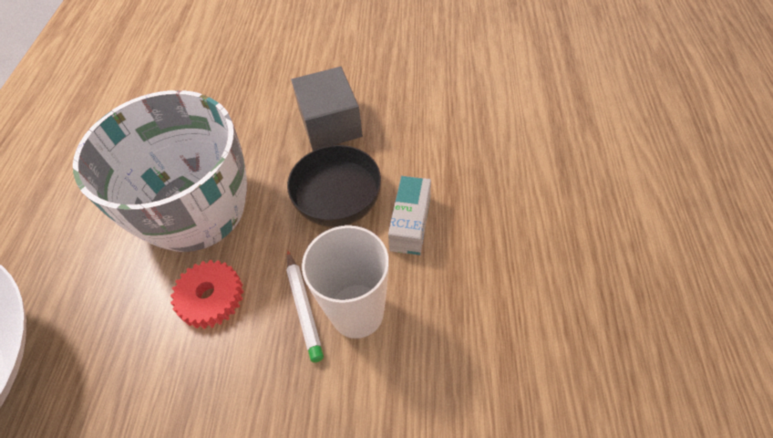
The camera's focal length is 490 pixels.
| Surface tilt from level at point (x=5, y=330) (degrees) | 42 |
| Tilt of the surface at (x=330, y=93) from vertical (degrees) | 90 |
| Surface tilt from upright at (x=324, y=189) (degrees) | 90 |
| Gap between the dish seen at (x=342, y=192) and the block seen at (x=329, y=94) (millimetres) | 16 |
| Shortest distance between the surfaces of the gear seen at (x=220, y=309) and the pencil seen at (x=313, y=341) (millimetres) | 32 |
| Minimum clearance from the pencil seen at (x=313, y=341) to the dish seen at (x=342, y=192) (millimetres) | 27 |
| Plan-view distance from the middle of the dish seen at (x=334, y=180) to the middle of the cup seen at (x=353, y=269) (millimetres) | 101 |
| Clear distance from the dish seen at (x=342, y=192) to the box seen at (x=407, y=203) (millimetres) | 14 |
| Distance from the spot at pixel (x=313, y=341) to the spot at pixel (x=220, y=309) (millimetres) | 67 |
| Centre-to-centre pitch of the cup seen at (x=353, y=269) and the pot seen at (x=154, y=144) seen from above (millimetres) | 158 |
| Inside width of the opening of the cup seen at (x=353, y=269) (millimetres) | 46 |
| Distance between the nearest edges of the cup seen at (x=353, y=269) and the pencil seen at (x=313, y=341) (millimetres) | 11 |
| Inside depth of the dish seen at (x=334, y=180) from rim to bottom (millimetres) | 15 |
